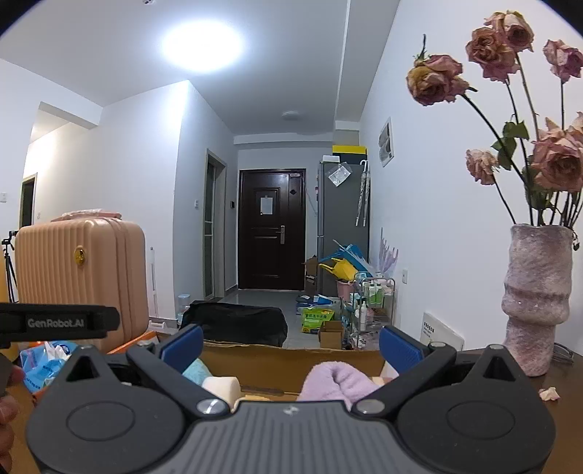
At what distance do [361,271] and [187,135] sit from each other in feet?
7.627

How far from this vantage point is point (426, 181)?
127.3 cm

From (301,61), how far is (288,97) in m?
0.819

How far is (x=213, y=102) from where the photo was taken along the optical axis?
302.0 cm

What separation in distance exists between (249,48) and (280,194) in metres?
2.834

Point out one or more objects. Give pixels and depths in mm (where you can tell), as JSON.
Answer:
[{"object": "cream sponge-like block", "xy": [222, 388], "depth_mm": 239}, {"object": "textured pink vase", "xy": [536, 299]}, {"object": "lilac towel", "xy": [335, 381], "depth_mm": 197}]

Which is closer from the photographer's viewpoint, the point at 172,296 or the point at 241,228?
the point at 172,296

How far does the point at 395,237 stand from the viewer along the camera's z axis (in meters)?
1.897

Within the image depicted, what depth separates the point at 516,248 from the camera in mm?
320

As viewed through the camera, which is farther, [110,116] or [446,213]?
[110,116]

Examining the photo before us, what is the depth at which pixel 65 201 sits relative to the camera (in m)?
2.565

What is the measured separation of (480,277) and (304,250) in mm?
3939

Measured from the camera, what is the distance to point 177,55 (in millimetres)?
1886

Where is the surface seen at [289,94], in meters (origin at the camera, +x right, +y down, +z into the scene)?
(-0.033, -2.097, 2.917)

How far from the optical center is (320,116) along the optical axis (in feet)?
11.555

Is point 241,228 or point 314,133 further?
point 241,228

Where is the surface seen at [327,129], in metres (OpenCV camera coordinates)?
(0.556, -2.146, 3.976)

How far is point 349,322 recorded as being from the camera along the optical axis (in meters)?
2.151
